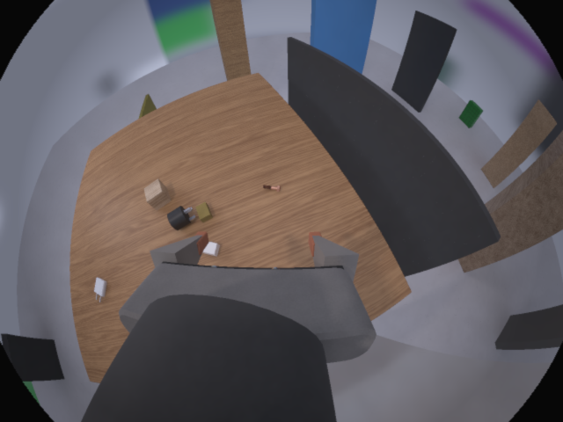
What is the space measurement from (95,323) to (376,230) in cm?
72.7

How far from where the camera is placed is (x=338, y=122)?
583 mm

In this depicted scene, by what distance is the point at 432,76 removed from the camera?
1230 mm

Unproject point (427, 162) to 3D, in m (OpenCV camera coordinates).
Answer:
(0.309, -0.103, 0.316)

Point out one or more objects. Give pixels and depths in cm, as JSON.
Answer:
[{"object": "bolt", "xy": [272, 187], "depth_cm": 40.2}, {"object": "cube", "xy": [157, 194], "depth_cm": 36.6}, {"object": "charger", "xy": [100, 287], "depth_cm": 29.7}, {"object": "block", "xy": [211, 249], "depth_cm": 34.0}, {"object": "plug", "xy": [179, 217], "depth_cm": 34.6}]

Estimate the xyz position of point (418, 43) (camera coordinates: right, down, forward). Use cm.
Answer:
(146.8, -179.8, 112.0)

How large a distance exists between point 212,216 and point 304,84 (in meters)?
0.638

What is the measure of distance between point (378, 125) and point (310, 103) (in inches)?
15.02

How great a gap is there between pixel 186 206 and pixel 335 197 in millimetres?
330

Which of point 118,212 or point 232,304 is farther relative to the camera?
point 118,212

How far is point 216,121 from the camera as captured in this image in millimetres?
529

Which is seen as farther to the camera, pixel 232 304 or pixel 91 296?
pixel 91 296

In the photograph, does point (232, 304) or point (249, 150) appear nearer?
point (232, 304)

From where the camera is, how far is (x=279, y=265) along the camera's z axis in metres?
0.342

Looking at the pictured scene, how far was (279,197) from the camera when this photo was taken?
1.322ft

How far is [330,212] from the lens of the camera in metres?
0.384

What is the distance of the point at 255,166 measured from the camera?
441 mm

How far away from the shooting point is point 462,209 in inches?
10.34
